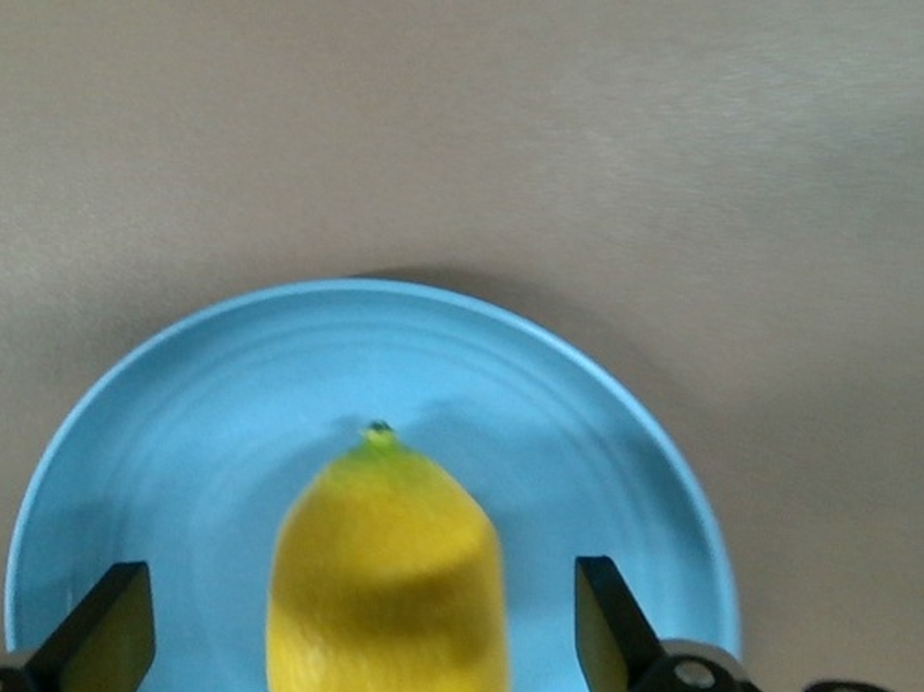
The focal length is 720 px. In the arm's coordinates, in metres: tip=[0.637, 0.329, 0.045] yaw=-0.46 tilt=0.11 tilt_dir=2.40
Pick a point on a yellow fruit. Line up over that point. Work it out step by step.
Yellow fruit: at (385, 590)
Spot straight below the gripper: (365, 568)
Offset right in the picture ≈ 0.006 m
Offset up in the picture ≈ 0.000 m
Picture right, in the arm's axes = (cos(yaw), sin(yaw)) = (cos(-0.46), sin(-0.46)) = (0.896, -0.444)
Picture up, in the arm's axes = (-sin(yaw), cos(yaw)) = (0.444, 0.896)
Move = offset right · picture right + offset up · picture up = 0.006 · (0.896, -0.444) + 0.000 · (0.444, 0.896) = (0.005, -0.003) m
New position = tip + move = (0.637, 0.329) + (0.005, -0.003) = (0.642, 0.326) m
Distance to move = √(0.005² + (-0.003)²) = 0.006 m
Lined up already (within 0.02 m)? 0.006 < 0.02, so yes
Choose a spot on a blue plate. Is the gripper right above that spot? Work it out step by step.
Blue plate: at (179, 462)
Spot straight below the gripper: (365, 568)
Offset right in the picture ≈ -0.059 m
Offset up in the picture ≈ 0.012 m
Picture right, in the arm's axes = (cos(yaw), sin(yaw)) = (cos(-0.46), sin(-0.46)) = (0.896, -0.444)
Picture up, in the arm's axes = (-sin(yaw), cos(yaw)) = (0.444, 0.896)
Move = offset right · picture right + offset up · picture up = -0.059 · (0.896, -0.444) + 0.012 · (0.444, 0.896) = (-0.048, 0.037) m
New position = tip + move = (0.637, 0.329) + (-0.048, 0.037) = (0.589, 0.366) m
Distance to move = √((-0.048)² + 0.037²) = 0.061 m
Lined up (within 0.02 m)? 0.061 ≥ 0.02, so no
